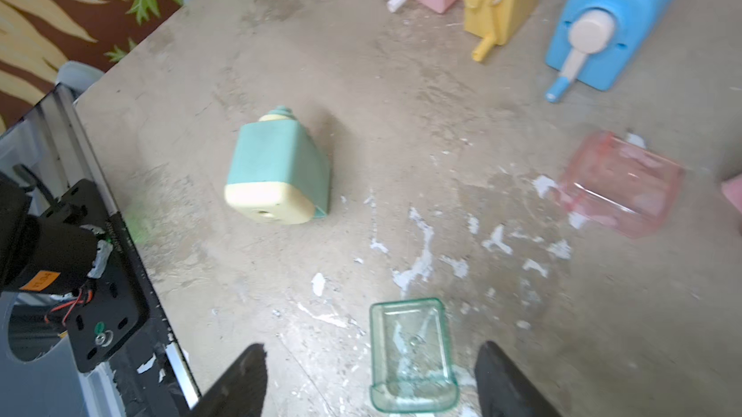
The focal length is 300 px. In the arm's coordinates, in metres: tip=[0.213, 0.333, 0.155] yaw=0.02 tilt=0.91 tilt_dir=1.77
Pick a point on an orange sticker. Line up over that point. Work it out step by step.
Orange sticker: at (41, 281)
Spot straight below the gripper: (413, 346)
Error right in the image ≈ -0.314 m
Error up in the image ≈ 0.042 m
Image right, in the arm's axes = (cos(yaw), sin(yaw)) = (cos(0.02), sin(0.02)) = (1.000, 0.020)
Image up, in the arm's axes = (-sin(yaw), cos(yaw)) = (-0.020, 1.000)
Move = error right × image right + error up × image up = -0.314 × (1.000, 0.020) + 0.042 × (-0.020, 1.000) = (-0.315, 0.036) m
Goal = tip + move = (0.213, 0.333) + (-0.315, 0.036) = (-0.102, 0.369) m
Length of the move = √((-0.315)² + 0.036²) = 0.317 m
Lined up to begin with (within 0.02 m)? 0.317 ≥ 0.02, so no
